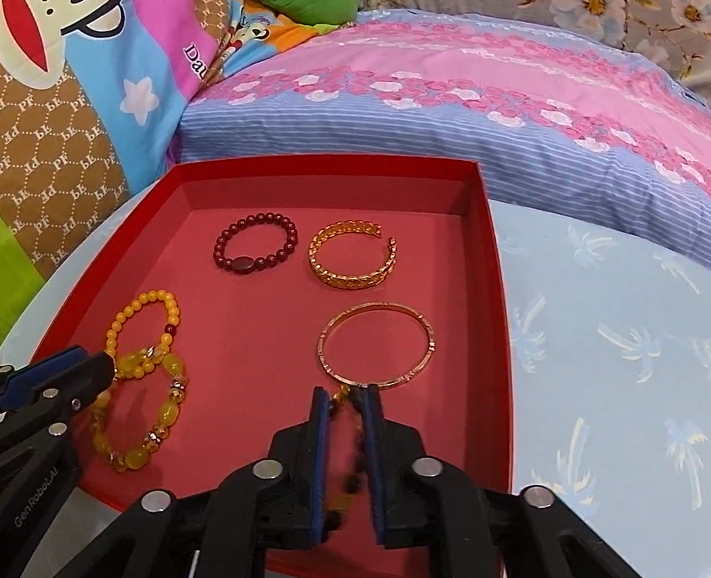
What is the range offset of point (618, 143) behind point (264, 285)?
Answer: 0.056 metres
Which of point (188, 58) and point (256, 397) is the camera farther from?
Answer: point (188, 58)
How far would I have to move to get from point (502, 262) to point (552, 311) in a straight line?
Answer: 0.049 metres
